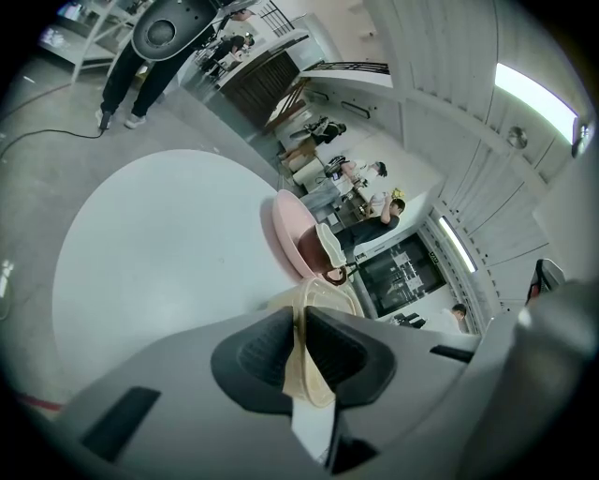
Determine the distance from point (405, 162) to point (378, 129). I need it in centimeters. About 133.3 centimeters, straight-line.
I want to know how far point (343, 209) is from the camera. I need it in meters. Estimated at 2.657 meters.
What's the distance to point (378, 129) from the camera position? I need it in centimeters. Close to 281.9 centimeters.
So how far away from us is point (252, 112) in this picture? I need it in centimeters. Looks like 281.8 centimeters.
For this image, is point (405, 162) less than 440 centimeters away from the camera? yes
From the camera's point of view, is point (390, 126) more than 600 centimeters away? no
